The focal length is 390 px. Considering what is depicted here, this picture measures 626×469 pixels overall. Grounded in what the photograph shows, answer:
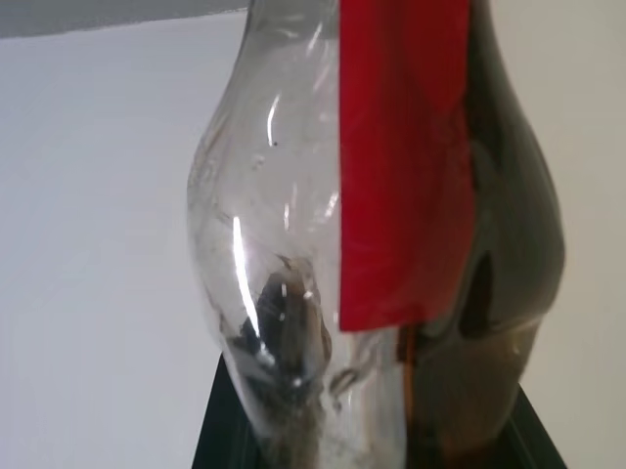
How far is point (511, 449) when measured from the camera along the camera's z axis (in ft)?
0.215

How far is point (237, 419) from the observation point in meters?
0.063

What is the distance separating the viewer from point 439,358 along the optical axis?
0.306ft

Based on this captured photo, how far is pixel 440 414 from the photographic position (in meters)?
0.074

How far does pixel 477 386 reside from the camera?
8.4 centimetres
